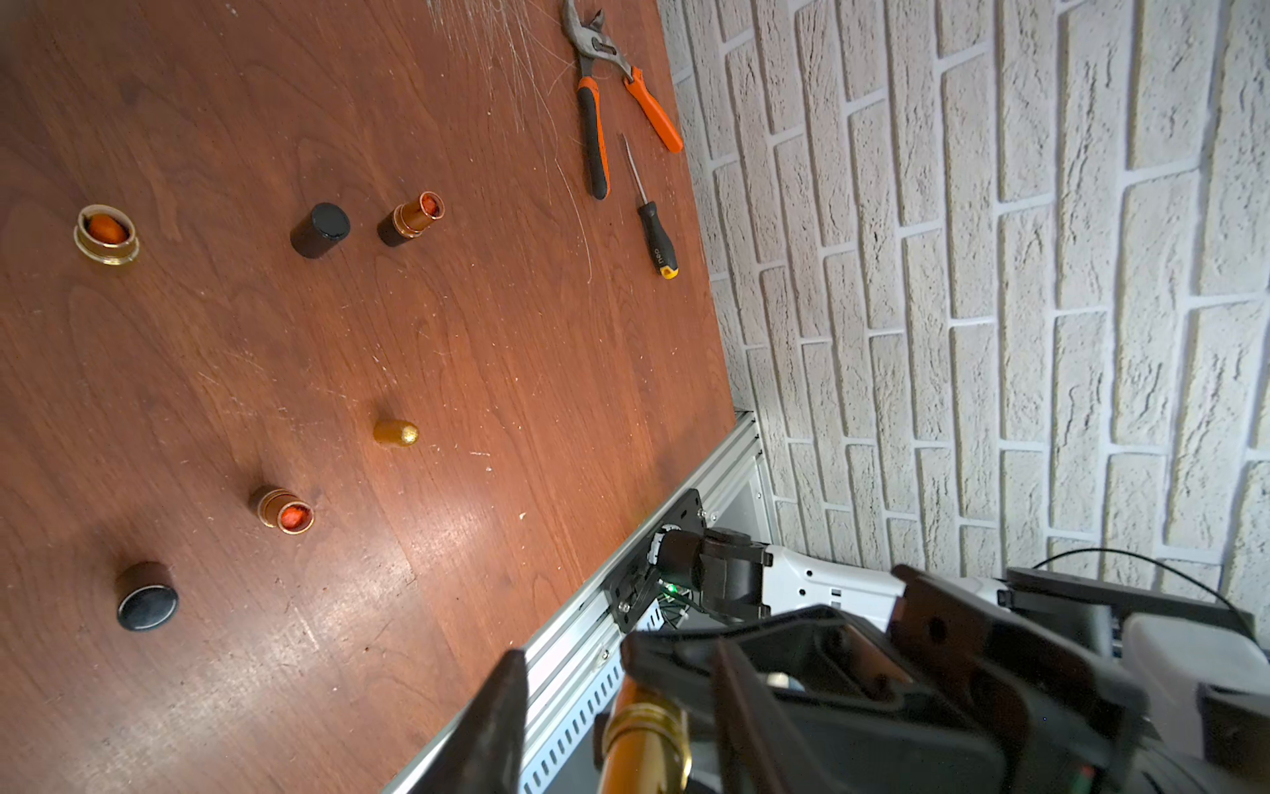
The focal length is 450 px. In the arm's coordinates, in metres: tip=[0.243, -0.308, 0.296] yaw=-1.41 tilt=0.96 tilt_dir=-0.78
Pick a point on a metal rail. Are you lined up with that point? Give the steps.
Metal rail: pixel (570, 681)
Spot straight below the gripper: (308, 518)
Error right in the picture: about 0.242 m
Error up in the picture: about -0.197 m
Picture right, in the arm's axes = (cos(yaw), sin(yaw)) = (cos(-1.41), sin(-1.41)) = (0.160, -0.987)
Picture up, in the arm's axes = (-sin(yaw), cos(yaw)) = (0.987, 0.160)
Move = error right * picture right + error up * picture up = 0.242 * (0.160, -0.987) + (-0.197) * (0.987, 0.160) = (-0.156, -0.270) m
New position = tip + move = (0.243, -0.308) + (-0.156, -0.270) = (0.087, -0.578) m
Distance to move = sqrt((-0.156)^2 + (-0.270)^2) = 0.312 m
Lined up (within 0.02 m)? 0.312 >= 0.02, so no
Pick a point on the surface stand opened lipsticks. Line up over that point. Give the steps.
Surface stand opened lipsticks: pixel (281, 509)
Spot straight below the gripper: (308, 518)
Error right in the picture: about -0.011 m
Error up in the picture: about 0.006 m
Picture right, in the arm's axes = (cos(yaw), sin(yaw)) = (cos(-1.41), sin(-1.41)) = (0.160, -0.987)
Picture up, in the arm's axes = (-sin(yaw), cos(yaw)) = (0.987, 0.160)
Move = error right * picture right + error up * picture up = -0.011 * (0.160, -0.987) + 0.006 * (0.987, 0.160) = (0.004, 0.012) m
New position = tip + move = (0.243, -0.308) + (0.004, 0.012) = (0.247, -0.296) m
Distance to move = sqrt(0.004^2 + 0.012^2) = 0.013 m
Lined up to begin with (within 0.02 m)? 0.013 < 0.02, so yes
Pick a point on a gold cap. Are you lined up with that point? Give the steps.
Gold cap: pixel (397, 433)
Spot straight below the gripper: (308, 518)
Error right in the picture: about 0.057 m
Error up in the picture: about 0.042 m
Picture right, in the arm's axes = (cos(yaw), sin(yaw)) = (cos(-1.41), sin(-1.41)) = (0.160, -0.987)
Picture up, in the arm's axes = (-sin(yaw), cos(yaw)) = (0.987, 0.160)
Move = error right * picture right + error up * picture up = 0.057 * (0.160, -0.987) + 0.042 * (0.987, 0.160) = (0.051, -0.050) m
New position = tip + move = (0.243, -0.308) + (0.051, -0.050) = (0.294, -0.358) m
Distance to move = sqrt(0.051^2 + (-0.050)^2) = 0.071 m
Lined up (within 0.02 m)? 0.071 >= 0.02, so no
